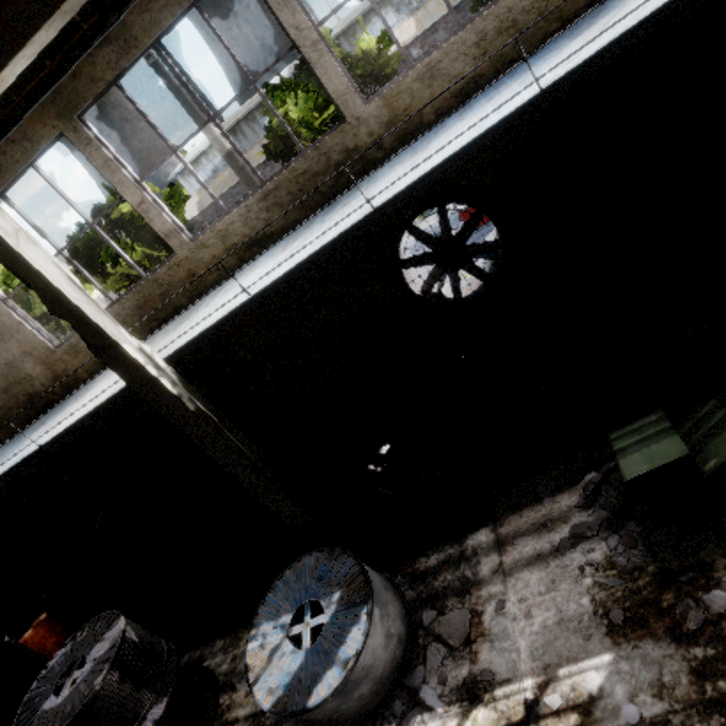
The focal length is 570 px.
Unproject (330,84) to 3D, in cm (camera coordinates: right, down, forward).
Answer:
(-48, -446, 952)

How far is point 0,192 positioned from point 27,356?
3.49 metres

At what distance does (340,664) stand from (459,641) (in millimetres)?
1472

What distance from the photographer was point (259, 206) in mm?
10638

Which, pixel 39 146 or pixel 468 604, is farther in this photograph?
pixel 39 146

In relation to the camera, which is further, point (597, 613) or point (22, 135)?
point (22, 135)

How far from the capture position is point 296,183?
34.0 feet

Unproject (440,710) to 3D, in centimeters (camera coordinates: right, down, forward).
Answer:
(89, 398, 617)

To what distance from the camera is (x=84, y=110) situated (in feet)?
33.3

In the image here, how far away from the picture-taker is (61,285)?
8.40 metres

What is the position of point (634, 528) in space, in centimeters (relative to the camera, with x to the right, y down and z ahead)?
(319, 195, 629)

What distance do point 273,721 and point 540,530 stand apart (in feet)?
14.9

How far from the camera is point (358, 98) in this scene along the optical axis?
9.58 meters

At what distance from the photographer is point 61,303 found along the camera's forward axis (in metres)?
8.45

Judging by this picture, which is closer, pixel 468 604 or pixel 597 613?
pixel 597 613

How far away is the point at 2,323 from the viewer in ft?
40.5

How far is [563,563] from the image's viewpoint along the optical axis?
657 centimetres

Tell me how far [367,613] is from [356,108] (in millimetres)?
7795

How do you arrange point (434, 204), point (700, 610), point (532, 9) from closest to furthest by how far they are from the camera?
point (700, 610) → point (532, 9) → point (434, 204)

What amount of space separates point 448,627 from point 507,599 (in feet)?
2.81

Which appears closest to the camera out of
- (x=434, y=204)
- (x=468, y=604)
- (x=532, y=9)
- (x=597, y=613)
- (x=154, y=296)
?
(x=597, y=613)

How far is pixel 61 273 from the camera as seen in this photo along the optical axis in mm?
8527

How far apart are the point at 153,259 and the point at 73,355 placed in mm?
16605
